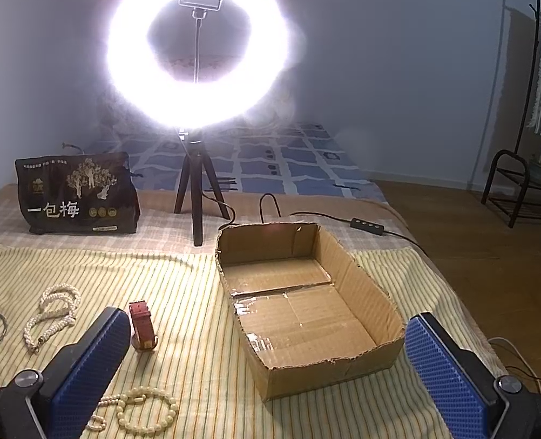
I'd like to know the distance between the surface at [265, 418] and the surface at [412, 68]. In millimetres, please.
1957
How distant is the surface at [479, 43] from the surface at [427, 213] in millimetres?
1177
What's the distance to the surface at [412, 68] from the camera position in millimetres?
1685
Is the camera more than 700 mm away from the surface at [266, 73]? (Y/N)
N
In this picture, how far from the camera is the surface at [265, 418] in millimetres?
289
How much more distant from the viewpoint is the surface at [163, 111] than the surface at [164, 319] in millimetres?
116
